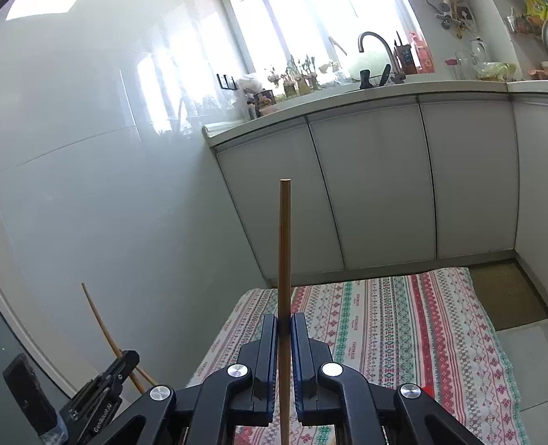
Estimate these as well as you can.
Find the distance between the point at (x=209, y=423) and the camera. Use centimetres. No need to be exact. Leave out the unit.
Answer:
5
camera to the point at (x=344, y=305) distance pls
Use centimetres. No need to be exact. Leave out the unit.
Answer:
53
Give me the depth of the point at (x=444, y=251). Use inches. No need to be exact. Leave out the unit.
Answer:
34
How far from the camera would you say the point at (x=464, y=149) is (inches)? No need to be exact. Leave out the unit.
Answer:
27
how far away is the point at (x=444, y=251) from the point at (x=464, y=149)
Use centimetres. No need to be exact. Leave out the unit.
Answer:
43
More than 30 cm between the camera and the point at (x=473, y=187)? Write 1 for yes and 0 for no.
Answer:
1
